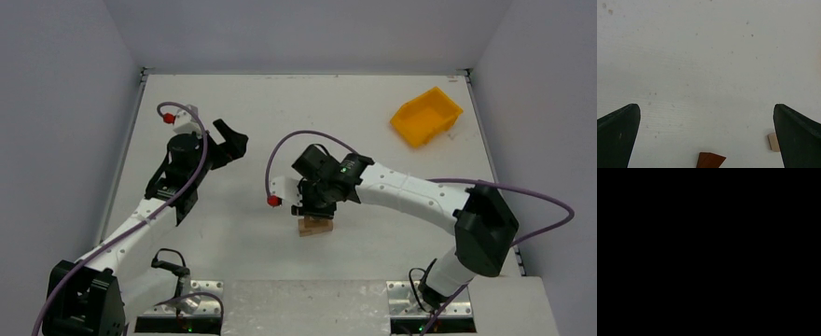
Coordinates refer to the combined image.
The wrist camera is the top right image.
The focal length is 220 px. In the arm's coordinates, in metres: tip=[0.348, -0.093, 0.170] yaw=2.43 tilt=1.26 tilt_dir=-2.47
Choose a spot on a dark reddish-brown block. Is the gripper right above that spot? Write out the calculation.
Dark reddish-brown block: at (710, 163)
Going straight down, the gripper lands at: (639, 142)
Offset right in the picture ~ 0.102 m
Offset up in the picture ~ -0.024 m
Picture right, in the arm's axes = (cos(yaw), sin(yaw)) = (cos(2.43), sin(2.43)) = (-0.757, 0.653)
Picture up, in the arm's axes = (-sin(yaw), cos(yaw)) = (-0.653, -0.757)
Move = offset right * picture right + offset up * picture up = 0.102 * (-0.757, 0.653) + (-0.024) * (-0.653, -0.757) = (-0.062, 0.085) m
New position = tip + move = (0.348, -0.093) + (-0.062, 0.085) = (0.286, -0.008) m
Distance to move = sqrt((-0.062)**2 + 0.085**2) = 0.105 m
Lined up (within 0.02 m)? 0.105 >= 0.02, so no
